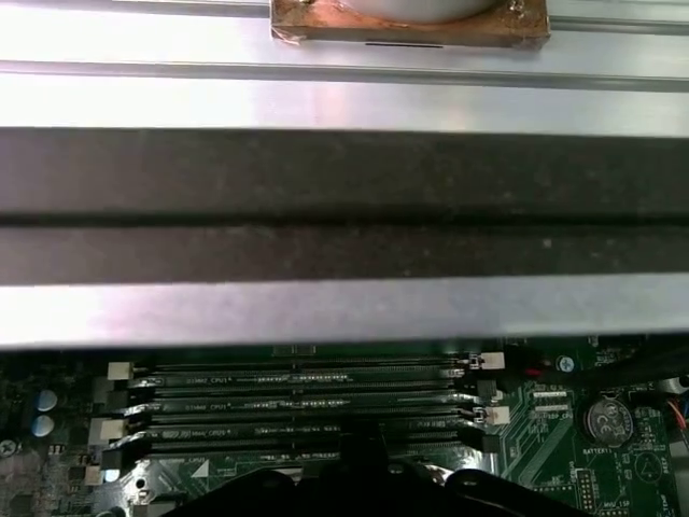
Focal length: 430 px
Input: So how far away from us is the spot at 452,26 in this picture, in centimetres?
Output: It's about 23.6 centimetres away.
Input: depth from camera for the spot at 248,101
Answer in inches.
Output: 9.0 inches.
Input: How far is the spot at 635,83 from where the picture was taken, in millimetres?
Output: Roughly 251 millimetres.
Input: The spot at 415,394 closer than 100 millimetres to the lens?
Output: No.
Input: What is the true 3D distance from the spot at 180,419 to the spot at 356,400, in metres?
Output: They're about 0.071 metres apart.
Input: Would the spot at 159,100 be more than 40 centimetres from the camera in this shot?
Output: No.
